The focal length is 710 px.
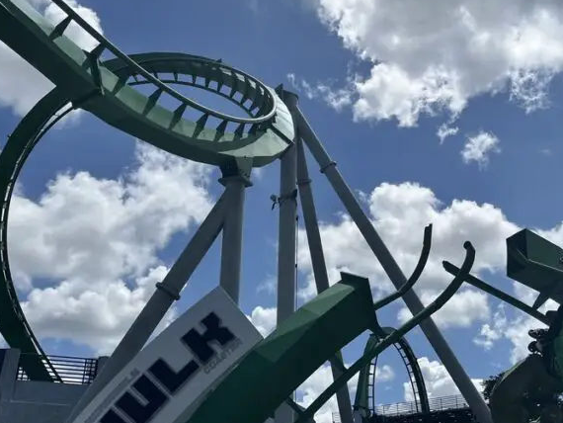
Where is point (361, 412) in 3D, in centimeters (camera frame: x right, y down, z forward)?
(292, 732, 2651)

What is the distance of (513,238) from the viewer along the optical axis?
11911 mm

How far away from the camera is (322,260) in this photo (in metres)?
24.3

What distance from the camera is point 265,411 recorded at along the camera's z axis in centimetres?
1124

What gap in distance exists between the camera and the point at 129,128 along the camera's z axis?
20.2 m

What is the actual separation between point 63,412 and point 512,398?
55.9 ft

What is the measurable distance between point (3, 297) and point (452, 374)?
1632 cm

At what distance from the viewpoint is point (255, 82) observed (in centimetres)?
2495

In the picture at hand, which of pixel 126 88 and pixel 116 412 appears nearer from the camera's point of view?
pixel 116 412

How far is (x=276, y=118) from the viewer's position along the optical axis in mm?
23994

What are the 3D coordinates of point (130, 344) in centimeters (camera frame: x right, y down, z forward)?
(-409, 359, 1983)

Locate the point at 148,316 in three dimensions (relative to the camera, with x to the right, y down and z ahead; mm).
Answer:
(-3685, 2901, 20178)

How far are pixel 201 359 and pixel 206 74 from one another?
14.7 m

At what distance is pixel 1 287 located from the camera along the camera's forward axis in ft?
87.5

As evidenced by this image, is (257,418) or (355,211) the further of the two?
(355,211)

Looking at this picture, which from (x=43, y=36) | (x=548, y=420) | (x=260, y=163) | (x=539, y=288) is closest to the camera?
(x=548, y=420)

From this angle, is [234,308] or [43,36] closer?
[234,308]

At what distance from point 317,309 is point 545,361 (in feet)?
11.9

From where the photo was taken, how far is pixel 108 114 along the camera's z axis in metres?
19.6

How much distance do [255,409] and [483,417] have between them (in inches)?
445

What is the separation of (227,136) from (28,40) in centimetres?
705

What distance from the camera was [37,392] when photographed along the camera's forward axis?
23549 mm

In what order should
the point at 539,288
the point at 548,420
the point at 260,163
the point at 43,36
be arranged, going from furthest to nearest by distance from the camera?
the point at 260,163, the point at 43,36, the point at 539,288, the point at 548,420
